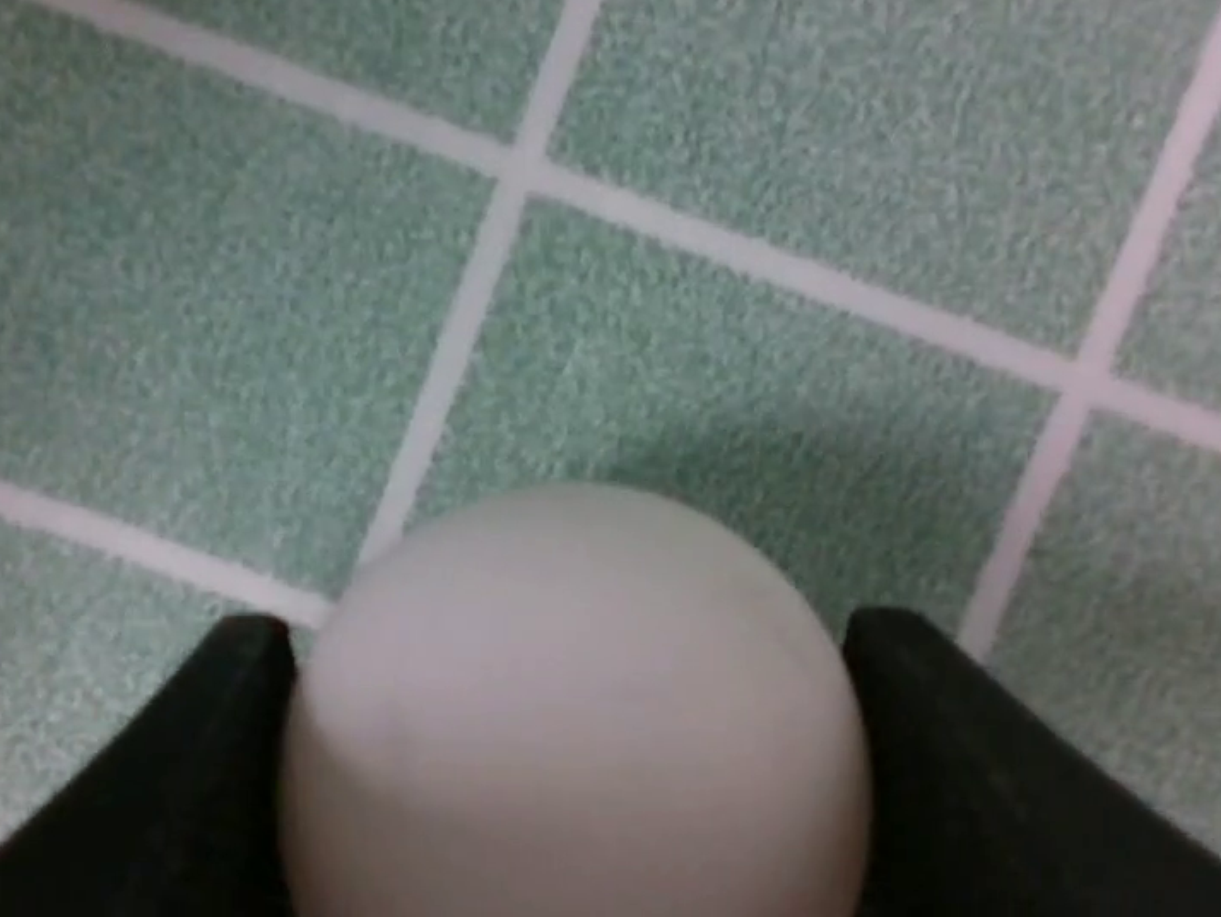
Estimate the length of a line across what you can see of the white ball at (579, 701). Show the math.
Physical size ≈ 3.6 cm
Endpoints: (294, 701), (854, 701)
Size in pixels = 854 − 294 = 560 px
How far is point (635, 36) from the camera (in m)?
0.120
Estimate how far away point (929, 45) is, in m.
0.120
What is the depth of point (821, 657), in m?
0.100
